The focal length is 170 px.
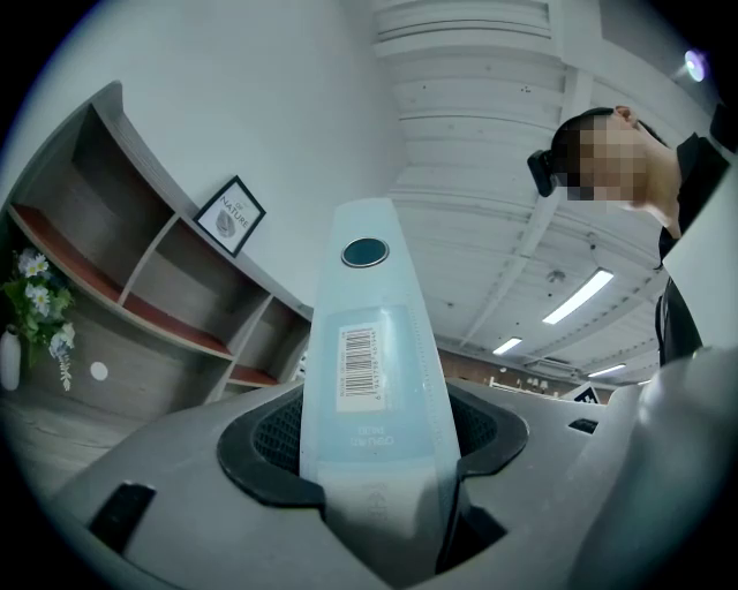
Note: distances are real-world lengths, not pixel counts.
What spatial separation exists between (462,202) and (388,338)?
1.943m

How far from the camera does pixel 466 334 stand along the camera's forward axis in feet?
13.449

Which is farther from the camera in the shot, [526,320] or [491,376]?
[491,376]

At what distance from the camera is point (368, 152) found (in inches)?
34.41

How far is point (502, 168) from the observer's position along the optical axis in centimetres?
106.8

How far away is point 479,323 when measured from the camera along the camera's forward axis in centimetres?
308.3

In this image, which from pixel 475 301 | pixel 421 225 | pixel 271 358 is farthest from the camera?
pixel 475 301

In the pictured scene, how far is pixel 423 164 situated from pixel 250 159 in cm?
151.3

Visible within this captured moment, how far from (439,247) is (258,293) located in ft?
7.276

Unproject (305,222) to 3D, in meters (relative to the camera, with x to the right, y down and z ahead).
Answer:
(-0.273, -0.291, 0.656)

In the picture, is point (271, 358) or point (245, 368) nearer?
point (245, 368)

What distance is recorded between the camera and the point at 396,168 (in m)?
1.236

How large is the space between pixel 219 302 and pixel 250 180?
1.253 ft

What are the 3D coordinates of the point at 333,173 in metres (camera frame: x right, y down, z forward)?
(-0.178, -0.561, 0.704)

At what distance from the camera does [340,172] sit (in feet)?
2.430

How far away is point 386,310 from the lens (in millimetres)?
101

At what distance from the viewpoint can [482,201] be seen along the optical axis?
1414mm

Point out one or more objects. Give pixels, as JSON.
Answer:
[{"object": "sheet", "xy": [370, 345]}]
